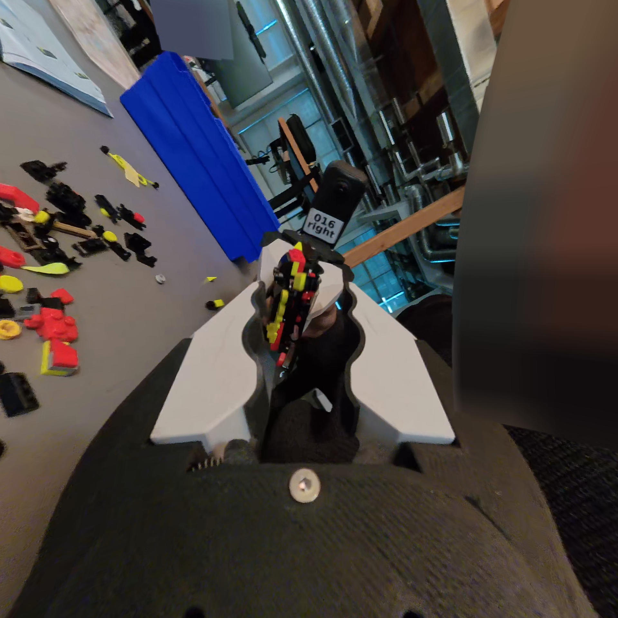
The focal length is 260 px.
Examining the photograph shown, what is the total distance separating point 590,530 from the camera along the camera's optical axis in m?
0.13

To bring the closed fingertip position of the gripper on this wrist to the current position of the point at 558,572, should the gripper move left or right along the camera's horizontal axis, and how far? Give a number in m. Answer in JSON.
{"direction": "right", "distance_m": 0.042}

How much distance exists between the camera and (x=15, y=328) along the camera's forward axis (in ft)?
0.36

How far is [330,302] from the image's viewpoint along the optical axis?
192 mm

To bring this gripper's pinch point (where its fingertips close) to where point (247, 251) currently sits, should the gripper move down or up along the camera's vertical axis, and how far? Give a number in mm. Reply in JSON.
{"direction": "up", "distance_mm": 86}

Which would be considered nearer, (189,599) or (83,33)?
(189,599)

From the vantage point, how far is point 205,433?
63 mm

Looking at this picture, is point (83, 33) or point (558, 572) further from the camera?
point (83, 33)

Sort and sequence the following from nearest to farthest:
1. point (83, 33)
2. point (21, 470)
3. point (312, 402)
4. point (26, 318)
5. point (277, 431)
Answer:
point (21, 470) → point (26, 318) → point (277, 431) → point (312, 402) → point (83, 33)

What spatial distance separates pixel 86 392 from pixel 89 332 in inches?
1.39

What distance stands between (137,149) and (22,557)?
39.9 cm

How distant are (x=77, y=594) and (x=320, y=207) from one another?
28.6 centimetres

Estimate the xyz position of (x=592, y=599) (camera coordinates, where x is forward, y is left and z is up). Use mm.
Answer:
(118, -129, -132)

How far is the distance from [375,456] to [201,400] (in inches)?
1.86

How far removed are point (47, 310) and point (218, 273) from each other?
0.25 m

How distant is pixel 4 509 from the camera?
8.4 centimetres

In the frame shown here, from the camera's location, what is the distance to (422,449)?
6.0cm

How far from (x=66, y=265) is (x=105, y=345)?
0.168 feet

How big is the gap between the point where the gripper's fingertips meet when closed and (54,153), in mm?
214

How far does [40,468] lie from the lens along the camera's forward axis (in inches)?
3.83

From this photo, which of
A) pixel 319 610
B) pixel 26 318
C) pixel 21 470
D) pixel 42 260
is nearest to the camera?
pixel 319 610

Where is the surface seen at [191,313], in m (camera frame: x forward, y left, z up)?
(0.250, 0.113, -0.005)

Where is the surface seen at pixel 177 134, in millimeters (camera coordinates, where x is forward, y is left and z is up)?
(378, 191, 254)

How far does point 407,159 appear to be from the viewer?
13.659 ft

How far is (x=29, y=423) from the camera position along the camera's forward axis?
0.331ft

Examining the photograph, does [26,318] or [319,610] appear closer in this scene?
[319,610]

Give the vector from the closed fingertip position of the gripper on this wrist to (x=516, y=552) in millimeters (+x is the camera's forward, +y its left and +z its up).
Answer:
(-110, -34, -54)
